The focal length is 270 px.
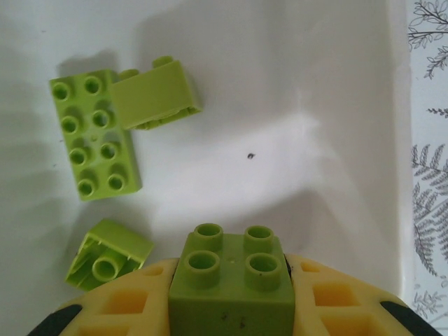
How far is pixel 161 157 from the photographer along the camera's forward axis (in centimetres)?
14.9

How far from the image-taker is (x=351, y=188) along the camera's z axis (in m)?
0.15

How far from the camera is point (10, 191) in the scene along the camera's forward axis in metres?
0.12

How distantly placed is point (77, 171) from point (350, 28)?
15.8cm

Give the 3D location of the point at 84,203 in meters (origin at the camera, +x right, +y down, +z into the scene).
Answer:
(-0.078, 0.020, 0.151)

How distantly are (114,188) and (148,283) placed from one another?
0.08 metres

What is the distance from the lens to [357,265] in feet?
0.53

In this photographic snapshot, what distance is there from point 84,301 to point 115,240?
7.8cm

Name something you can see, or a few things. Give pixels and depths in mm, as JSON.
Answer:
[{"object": "light green upturned brick", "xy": [108, 255], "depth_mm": 136}, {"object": "light green two-by-four brick", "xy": [94, 133], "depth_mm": 138}, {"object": "light green two-by-two plastic brick", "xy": [231, 281], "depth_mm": 70}, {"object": "white rounded-rectangular plastic bowl", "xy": [329, 126], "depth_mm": 144}]

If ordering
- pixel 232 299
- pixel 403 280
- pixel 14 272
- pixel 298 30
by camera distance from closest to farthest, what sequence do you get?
1. pixel 232 299
2. pixel 14 272
3. pixel 298 30
4. pixel 403 280

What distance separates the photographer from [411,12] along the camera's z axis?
0.14m

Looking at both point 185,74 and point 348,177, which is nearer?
point 185,74

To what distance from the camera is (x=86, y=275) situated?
0.457 ft

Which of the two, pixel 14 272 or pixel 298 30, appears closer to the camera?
pixel 14 272

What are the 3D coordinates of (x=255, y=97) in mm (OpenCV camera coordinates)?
(16, -37, 143)

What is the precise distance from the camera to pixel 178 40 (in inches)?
5.44

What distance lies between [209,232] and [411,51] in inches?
5.49

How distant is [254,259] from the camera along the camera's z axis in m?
0.07
